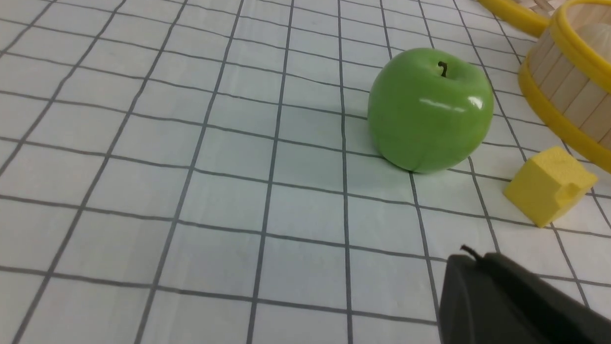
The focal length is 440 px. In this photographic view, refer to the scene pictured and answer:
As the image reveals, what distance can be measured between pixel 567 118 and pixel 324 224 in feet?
0.818

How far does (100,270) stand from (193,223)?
0.168 ft

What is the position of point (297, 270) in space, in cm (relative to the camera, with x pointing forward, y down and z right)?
(23.8, 5.3, -0.4)

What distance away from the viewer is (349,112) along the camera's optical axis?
1.134 feet

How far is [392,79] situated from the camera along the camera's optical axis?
0.279m

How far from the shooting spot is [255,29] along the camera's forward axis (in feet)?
1.321

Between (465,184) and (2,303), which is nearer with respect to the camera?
(2,303)

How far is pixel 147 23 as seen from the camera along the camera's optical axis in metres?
0.371

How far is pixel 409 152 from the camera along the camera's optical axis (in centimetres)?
28.8

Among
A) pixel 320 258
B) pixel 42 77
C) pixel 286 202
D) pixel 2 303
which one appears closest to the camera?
pixel 2 303

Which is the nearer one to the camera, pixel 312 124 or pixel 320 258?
pixel 320 258

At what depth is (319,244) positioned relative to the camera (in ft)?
0.828

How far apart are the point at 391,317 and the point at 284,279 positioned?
58mm

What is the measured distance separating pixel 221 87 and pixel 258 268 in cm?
15.6

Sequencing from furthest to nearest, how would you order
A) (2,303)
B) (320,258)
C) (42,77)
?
(42,77), (320,258), (2,303)

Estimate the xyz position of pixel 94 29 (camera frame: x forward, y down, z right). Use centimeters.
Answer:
(35.0, -11.1, -16.5)

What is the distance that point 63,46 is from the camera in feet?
1.079

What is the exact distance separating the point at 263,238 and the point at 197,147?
0.261 feet

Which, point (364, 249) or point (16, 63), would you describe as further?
point (16, 63)

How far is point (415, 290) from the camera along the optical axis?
0.244m

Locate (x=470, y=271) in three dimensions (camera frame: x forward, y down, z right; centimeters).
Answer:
(10.4, 2.3, 3.8)

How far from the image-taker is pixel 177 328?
0.204 meters

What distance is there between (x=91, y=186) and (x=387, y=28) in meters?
0.330
